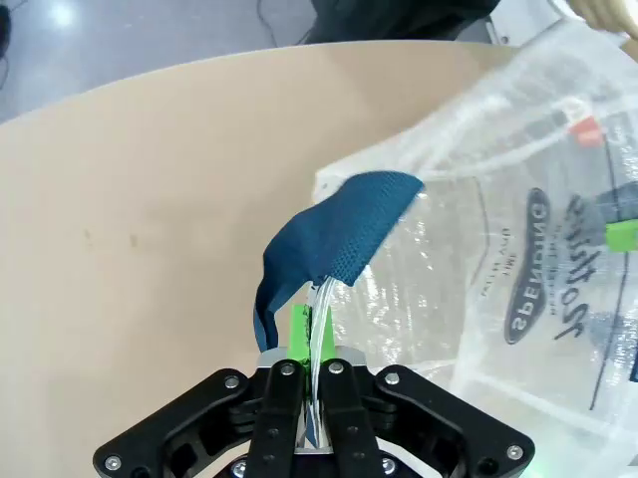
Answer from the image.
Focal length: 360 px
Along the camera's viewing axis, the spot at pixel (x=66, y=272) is 13.6 in out.
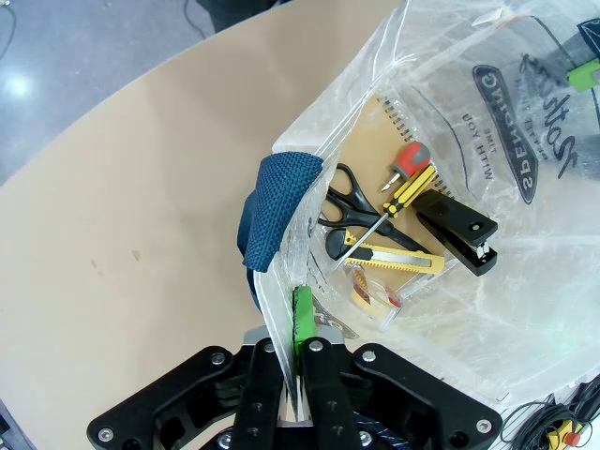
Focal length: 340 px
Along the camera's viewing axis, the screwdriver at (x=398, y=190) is 13.3 in out.
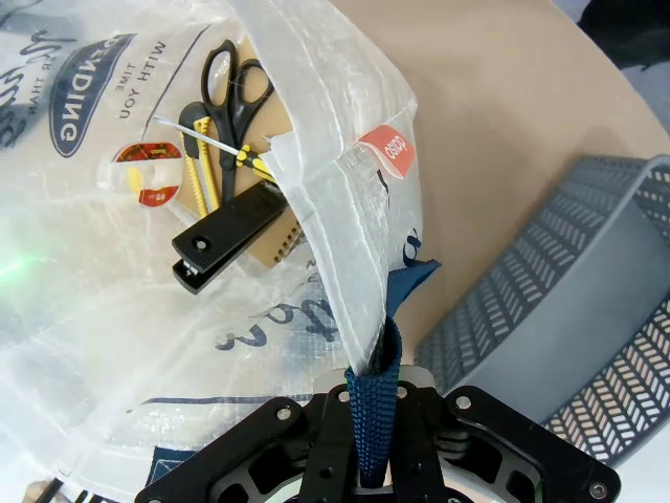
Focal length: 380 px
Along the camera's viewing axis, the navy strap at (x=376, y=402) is 3.4 in out.
